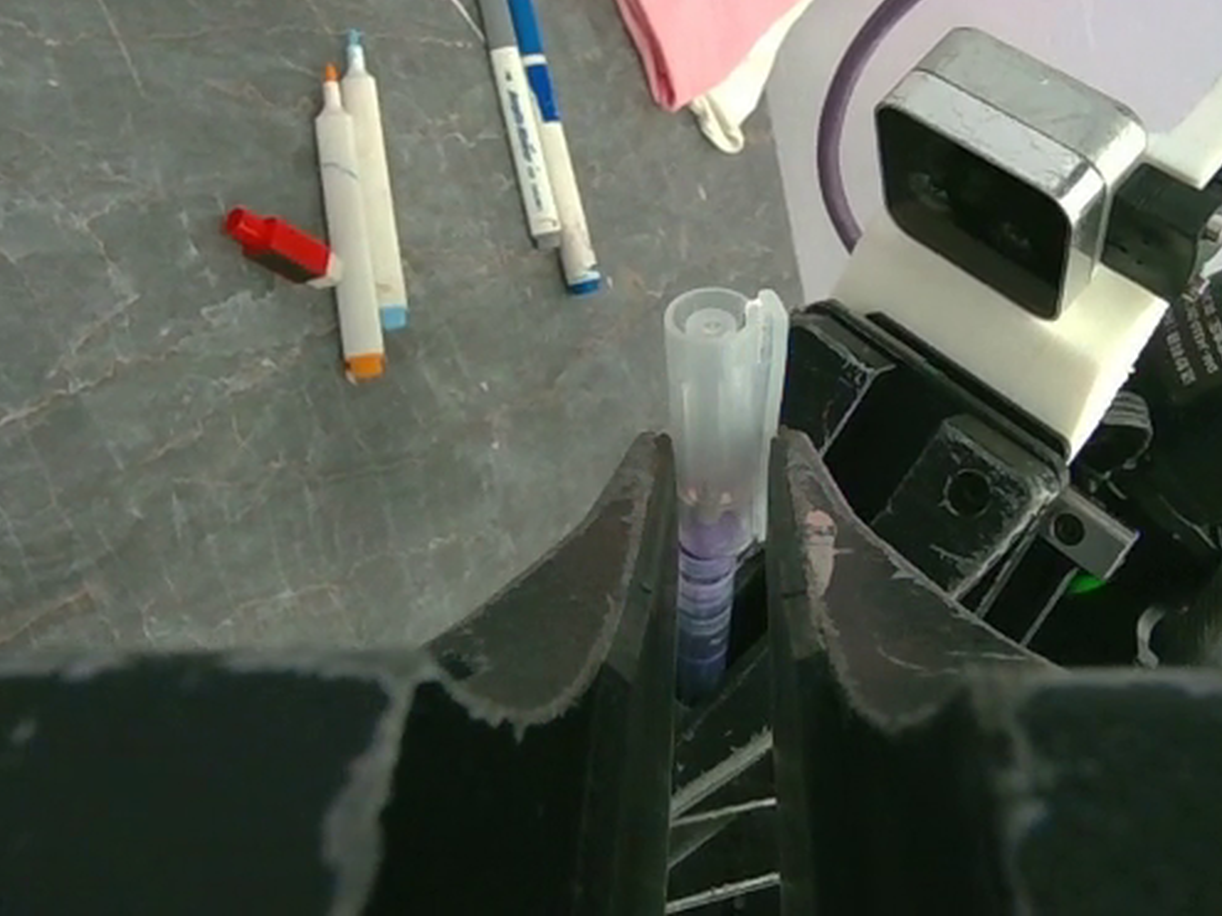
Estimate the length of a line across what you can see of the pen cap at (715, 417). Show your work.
Real span ~ 1.4 cm
Endpoints: (670, 417), (776, 417)
Span in the image = 776 - 670 = 106 px
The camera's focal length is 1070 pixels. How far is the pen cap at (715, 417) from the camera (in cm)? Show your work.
Distance = focal length * real span / span in the image = 1070 * 1.4 / 106 = 14.1 cm
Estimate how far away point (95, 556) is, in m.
0.275
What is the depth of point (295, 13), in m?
0.376
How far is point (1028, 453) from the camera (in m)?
0.194
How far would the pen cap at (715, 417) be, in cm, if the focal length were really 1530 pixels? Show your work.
Distance = focal length * real span / span in the image = 1530 * 1.4 / 106 = 20.2 cm
